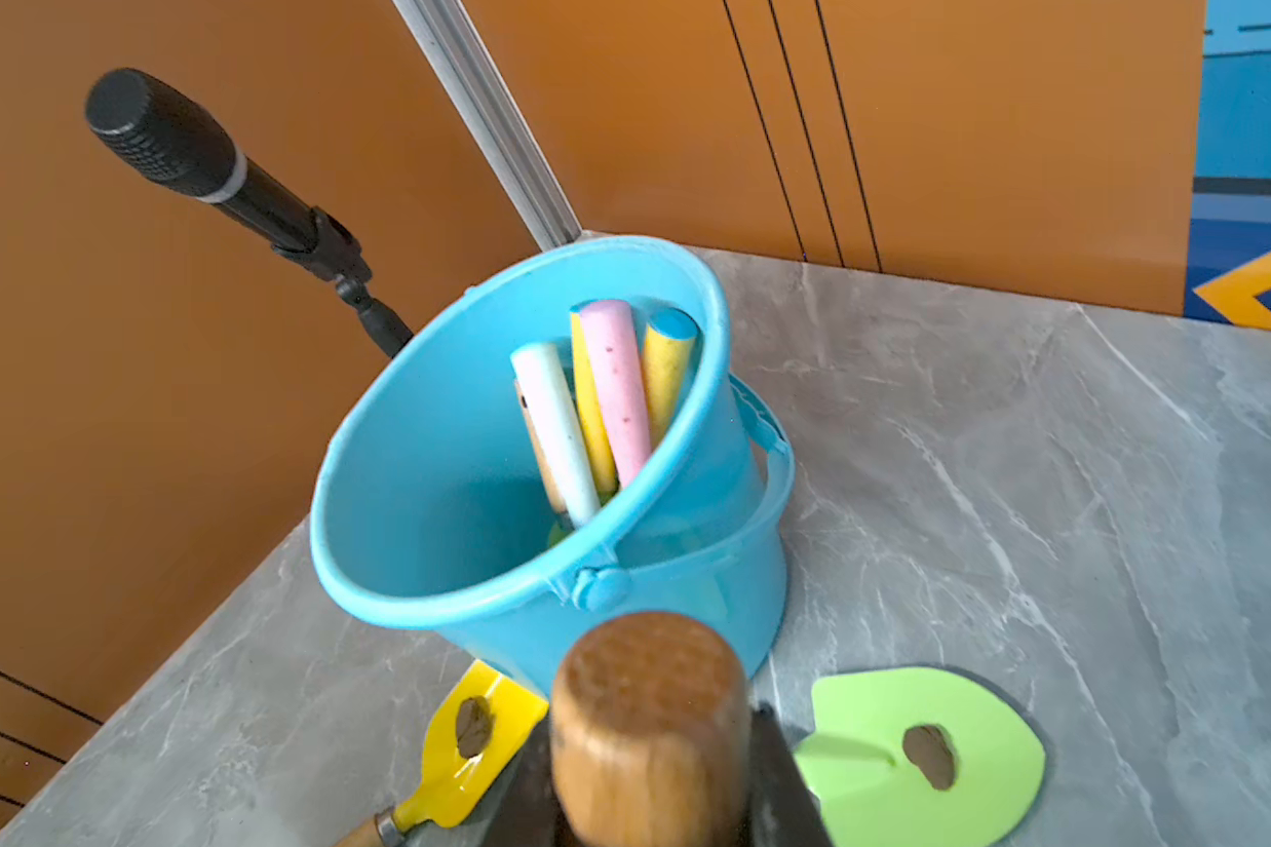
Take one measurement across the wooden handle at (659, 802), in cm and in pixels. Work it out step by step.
Actual size ≈ 1.8 cm
Opposite edges: (560, 802), (745, 802)
Size in the image = 745 - 560 = 185 px
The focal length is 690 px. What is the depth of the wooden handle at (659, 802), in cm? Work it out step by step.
Depth = focal length × actual size / size in the image = 690 × 1.8 / 185 = 6.7 cm
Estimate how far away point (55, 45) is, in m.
0.51
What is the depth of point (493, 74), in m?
0.72
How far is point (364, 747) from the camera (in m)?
0.44
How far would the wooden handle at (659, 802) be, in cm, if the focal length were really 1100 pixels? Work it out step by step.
Depth = focal length × actual size / size in the image = 1100 × 1.8 / 185 = 10.7 cm
